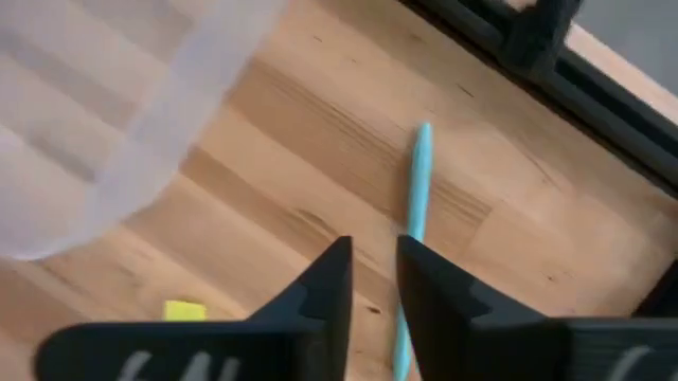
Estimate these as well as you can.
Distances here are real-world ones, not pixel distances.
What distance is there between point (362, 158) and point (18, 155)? 185 mm
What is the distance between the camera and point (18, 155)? 183 mm
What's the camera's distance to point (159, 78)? 180 mm
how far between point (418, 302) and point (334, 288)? 25 mm
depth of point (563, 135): 184 mm
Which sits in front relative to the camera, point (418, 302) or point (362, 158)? point (418, 302)
